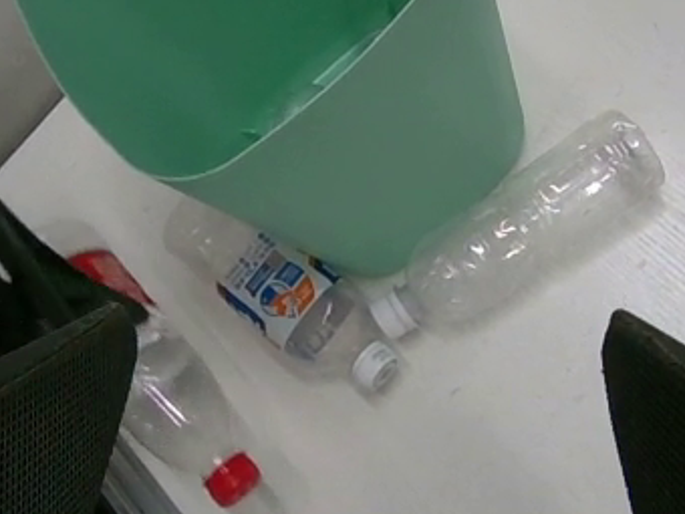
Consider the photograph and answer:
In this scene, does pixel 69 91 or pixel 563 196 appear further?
pixel 563 196

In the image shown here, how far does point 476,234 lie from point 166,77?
0.769 feet

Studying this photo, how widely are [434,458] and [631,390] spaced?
423mm

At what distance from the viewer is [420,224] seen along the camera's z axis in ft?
1.706

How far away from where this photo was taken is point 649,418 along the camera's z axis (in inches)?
4.69

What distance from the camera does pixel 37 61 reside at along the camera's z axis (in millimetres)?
756

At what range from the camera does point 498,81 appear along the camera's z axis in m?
0.457

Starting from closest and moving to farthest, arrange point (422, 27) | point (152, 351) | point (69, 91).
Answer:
1. point (422, 27)
2. point (69, 91)
3. point (152, 351)

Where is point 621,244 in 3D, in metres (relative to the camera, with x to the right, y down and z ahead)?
(0.190, -0.008, 0.523)

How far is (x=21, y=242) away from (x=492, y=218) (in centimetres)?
30.6

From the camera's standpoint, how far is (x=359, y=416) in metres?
0.562

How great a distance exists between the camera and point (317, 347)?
21.87 inches

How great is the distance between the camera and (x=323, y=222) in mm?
443

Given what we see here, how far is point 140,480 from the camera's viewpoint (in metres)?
0.612

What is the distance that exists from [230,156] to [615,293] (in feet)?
0.951

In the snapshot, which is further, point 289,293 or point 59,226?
point 59,226

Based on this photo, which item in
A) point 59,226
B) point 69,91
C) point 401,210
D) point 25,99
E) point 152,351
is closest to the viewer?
point 69,91

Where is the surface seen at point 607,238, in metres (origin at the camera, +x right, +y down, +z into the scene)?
(0.181, -0.012, 0.528)

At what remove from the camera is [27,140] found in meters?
0.743

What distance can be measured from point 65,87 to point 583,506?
0.388m

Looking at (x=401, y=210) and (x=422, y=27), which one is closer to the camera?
(x=422, y=27)

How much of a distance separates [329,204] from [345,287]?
0.131 metres

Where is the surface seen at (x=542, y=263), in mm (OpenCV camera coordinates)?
(139, 4, 538)
